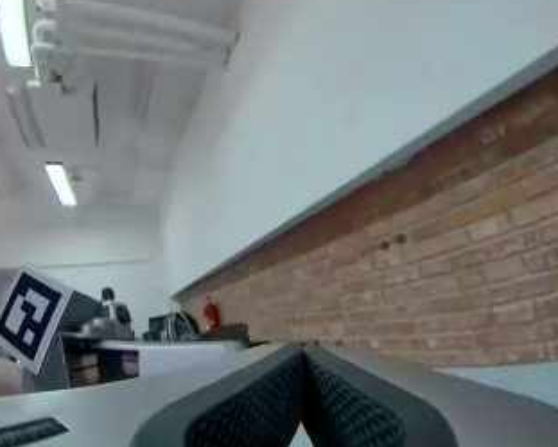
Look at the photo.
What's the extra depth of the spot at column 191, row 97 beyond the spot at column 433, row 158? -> 1640 mm.
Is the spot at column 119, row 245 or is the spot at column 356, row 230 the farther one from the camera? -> The spot at column 119, row 245.
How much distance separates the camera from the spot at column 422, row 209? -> 751 mm.
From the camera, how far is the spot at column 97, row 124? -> 2362 mm.
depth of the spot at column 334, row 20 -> 823 mm.
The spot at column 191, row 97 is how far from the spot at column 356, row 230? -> 2120 mm.
